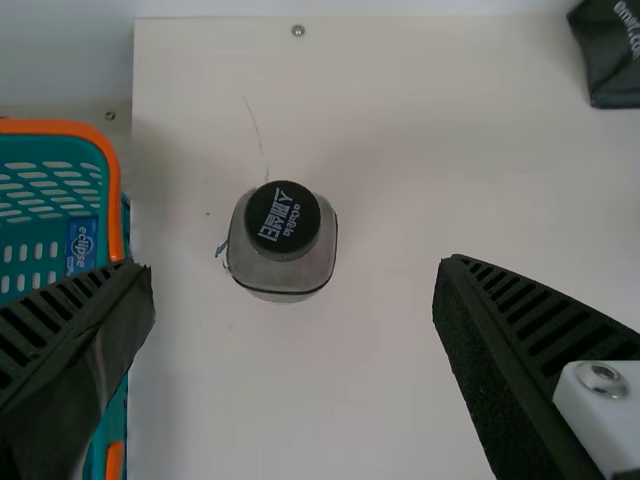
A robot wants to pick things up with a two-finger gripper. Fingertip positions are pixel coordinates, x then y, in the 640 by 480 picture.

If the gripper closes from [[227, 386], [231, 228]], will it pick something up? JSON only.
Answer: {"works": false, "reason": "finger_hits_object"}

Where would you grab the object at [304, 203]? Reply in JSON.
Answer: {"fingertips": [[271, 170], [294, 312]]}

